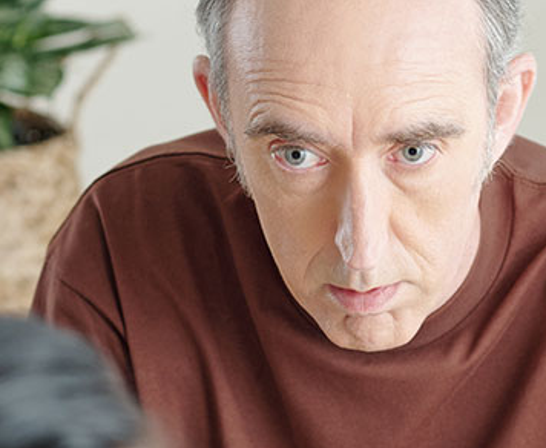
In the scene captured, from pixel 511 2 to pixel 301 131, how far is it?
26 cm

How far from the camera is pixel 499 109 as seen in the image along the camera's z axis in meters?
1.29

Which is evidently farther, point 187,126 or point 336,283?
point 187,126

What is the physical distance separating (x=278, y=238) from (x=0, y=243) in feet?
3.68

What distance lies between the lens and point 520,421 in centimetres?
128

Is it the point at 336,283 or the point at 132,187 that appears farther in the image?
the point at 132,187

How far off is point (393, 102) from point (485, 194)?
244 millimetres

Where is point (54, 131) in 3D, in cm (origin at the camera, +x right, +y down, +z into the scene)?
(-39, -16, 243)

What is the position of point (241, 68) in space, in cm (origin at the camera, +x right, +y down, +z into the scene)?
(-3, -14, 122)

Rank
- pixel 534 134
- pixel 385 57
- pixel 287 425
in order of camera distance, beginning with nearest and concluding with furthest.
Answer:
1. pixel 385 57
2. pixel 287 425
3. pixel 534 134

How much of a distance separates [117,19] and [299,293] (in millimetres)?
1109

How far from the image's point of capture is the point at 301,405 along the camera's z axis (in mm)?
1317

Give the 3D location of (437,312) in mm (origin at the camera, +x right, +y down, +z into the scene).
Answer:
(162, 87, 1300)

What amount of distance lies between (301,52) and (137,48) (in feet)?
4.34

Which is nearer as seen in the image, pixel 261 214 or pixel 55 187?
pixel 261 214

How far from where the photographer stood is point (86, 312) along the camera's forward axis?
142 cm

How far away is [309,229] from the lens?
1227 millimetres

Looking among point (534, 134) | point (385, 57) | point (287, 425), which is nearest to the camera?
point (385, 57)

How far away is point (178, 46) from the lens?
2410 mm

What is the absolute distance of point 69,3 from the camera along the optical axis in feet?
8.35

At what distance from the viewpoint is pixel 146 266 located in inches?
56.1

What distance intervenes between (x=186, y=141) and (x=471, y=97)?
0.43 metres

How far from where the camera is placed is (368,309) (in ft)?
4.05
